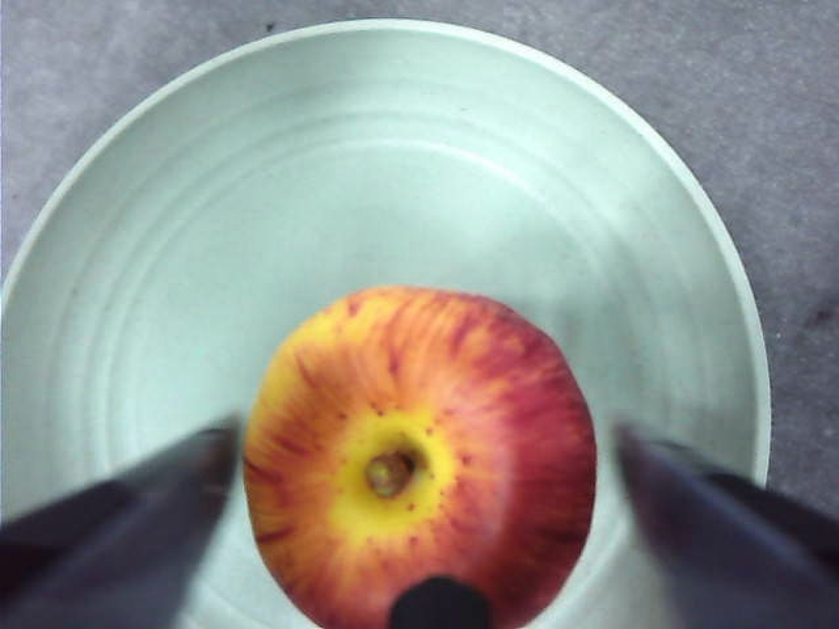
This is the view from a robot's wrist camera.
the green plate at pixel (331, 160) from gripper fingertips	0.097 metres
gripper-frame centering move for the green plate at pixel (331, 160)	left by 0.031 metres, up by 0.050 metres
